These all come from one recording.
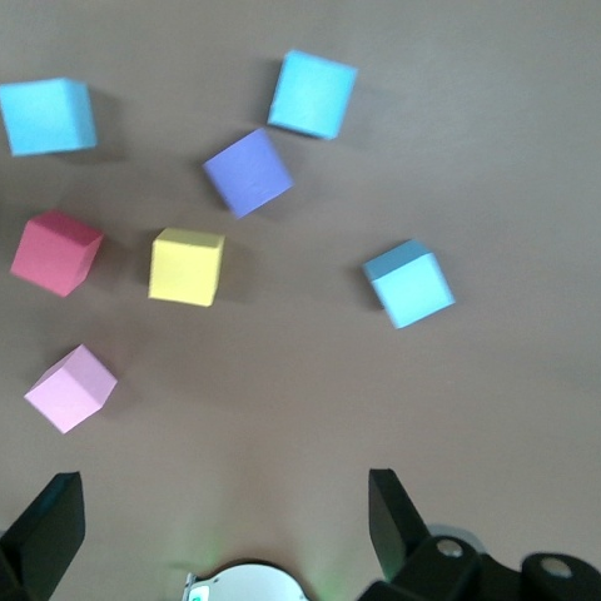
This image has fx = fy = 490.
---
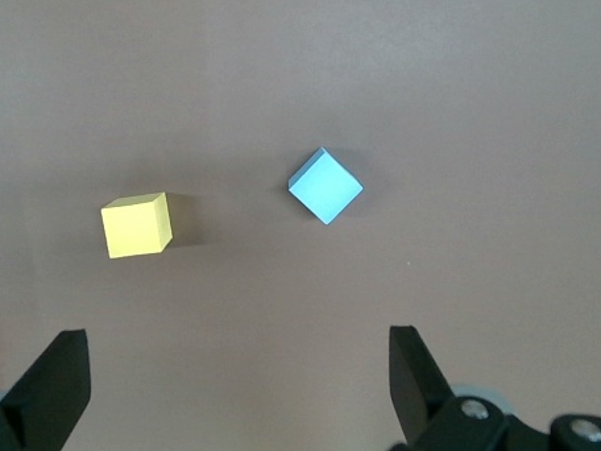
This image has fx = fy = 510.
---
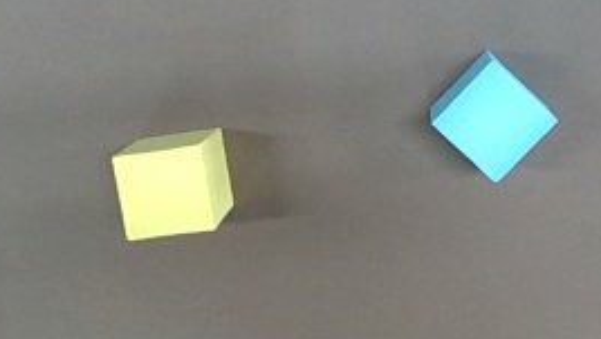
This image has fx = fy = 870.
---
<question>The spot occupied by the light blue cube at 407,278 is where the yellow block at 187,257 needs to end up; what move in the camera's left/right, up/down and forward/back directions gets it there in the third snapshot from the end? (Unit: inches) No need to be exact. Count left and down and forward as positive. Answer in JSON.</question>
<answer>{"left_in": -9, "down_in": 1, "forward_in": 0}</answer>
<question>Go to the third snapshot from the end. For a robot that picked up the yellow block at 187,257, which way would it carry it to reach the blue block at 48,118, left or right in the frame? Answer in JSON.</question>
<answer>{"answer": "left"}</answer>
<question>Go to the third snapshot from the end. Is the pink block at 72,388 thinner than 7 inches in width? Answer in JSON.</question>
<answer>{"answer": true}</answer>
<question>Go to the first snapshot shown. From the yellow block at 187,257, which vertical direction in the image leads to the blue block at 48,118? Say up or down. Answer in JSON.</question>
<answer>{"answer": "up"}</answer>
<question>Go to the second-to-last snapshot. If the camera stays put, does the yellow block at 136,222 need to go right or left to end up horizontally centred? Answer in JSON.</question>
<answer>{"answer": "right"}</answer>
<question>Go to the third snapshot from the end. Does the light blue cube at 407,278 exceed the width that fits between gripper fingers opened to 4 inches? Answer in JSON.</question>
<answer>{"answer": false}</answer>
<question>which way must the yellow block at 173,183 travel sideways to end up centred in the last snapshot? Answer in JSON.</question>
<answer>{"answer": "right"}</answer>
